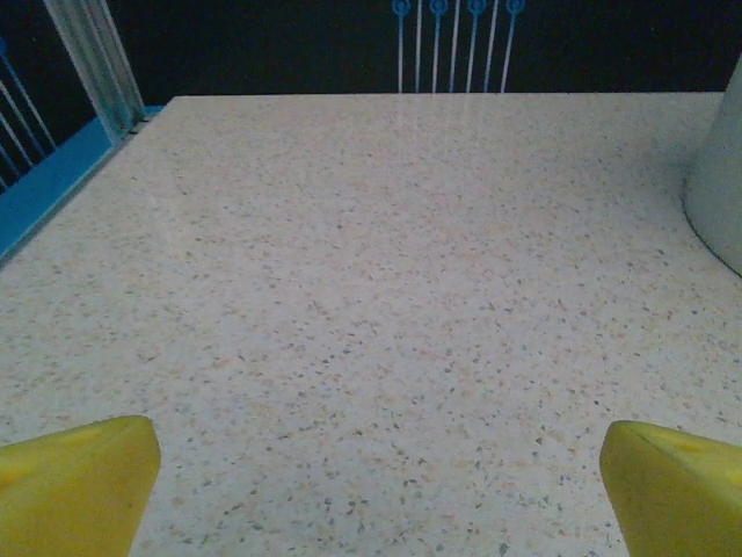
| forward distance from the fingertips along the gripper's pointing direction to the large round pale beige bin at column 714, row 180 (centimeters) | 21 |
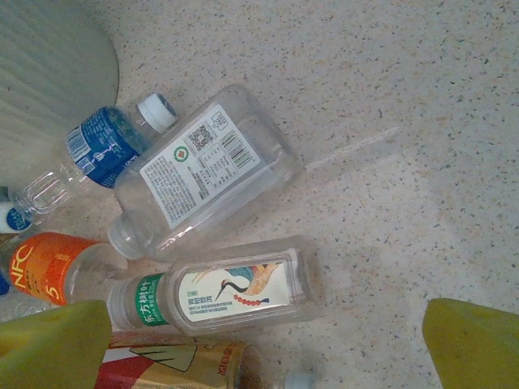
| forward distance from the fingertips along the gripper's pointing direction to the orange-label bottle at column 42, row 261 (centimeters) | 13 |
